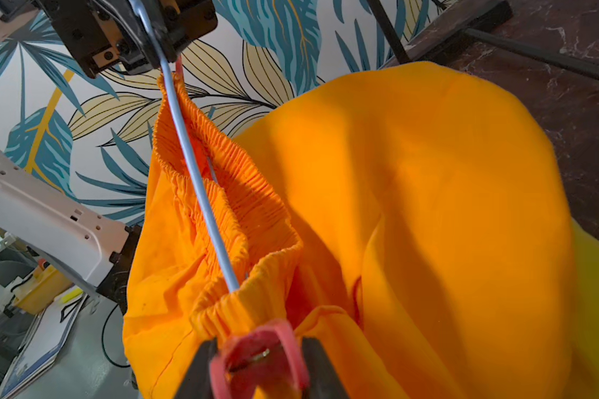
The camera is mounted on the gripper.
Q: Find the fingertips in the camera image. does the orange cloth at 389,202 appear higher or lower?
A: higher
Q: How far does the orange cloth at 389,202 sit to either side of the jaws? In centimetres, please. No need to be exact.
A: 7 cm to the right
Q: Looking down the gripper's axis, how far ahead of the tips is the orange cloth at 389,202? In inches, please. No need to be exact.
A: 4 in
